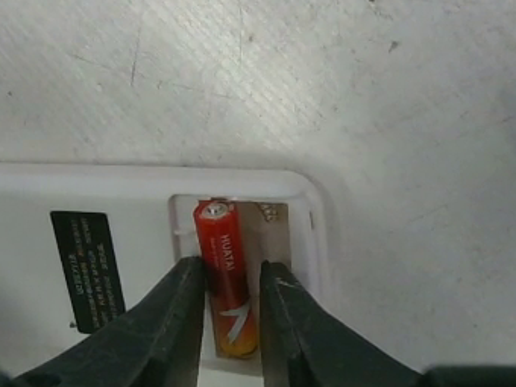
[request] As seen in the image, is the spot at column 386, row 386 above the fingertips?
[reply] no
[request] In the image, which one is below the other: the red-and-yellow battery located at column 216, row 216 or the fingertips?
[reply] the fingertips
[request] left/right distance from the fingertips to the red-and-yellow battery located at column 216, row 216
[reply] 2mm to the left
